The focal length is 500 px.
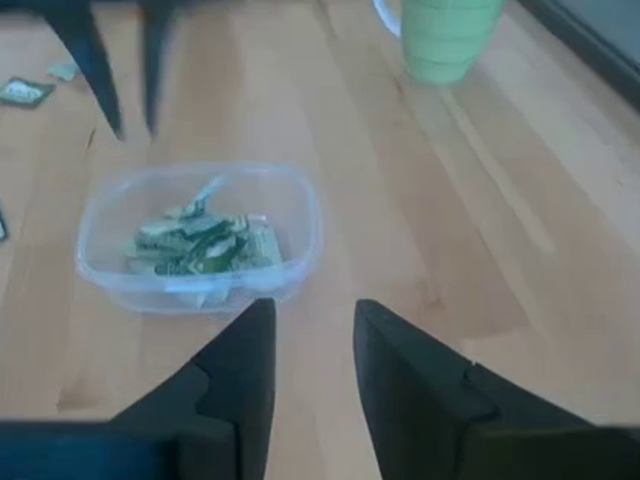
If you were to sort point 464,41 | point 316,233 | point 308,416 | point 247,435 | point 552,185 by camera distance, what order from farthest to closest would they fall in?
1. point 464,41
2. point 552,185
3. point 316,233
4. point 308,416
5. point 247,435

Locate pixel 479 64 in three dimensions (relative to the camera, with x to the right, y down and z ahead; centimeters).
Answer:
(15.7, -17.4, 51.4)

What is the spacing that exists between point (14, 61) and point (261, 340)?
0.567m

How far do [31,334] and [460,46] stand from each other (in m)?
0.413

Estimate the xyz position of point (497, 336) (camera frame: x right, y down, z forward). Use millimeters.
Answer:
(104, 57, 304)

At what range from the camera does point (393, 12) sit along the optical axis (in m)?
0.511

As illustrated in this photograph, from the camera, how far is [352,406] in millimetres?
269

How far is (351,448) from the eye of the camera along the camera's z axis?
0.834 ft

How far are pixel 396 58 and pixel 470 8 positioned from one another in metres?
0.105

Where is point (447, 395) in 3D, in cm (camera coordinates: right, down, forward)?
(1.7, 2.0, 6.6)

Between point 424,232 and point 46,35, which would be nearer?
point 424,232

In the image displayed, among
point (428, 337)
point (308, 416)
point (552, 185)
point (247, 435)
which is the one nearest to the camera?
point (247, 435)

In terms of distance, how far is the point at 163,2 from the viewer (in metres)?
0.241

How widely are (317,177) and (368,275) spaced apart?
0.333 ft

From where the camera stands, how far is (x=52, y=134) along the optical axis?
421mm

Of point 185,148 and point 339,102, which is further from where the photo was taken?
point 339,102

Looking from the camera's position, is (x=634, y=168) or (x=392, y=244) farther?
(x=634, y=168)

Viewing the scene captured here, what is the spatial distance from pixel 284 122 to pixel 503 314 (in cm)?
24.3

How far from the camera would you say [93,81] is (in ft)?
0.816

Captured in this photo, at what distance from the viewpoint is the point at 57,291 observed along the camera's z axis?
1.013ft

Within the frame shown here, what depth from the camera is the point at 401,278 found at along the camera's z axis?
33.0 cm

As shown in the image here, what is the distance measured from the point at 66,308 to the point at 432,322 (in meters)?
0.230

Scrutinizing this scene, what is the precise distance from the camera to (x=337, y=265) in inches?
13.17
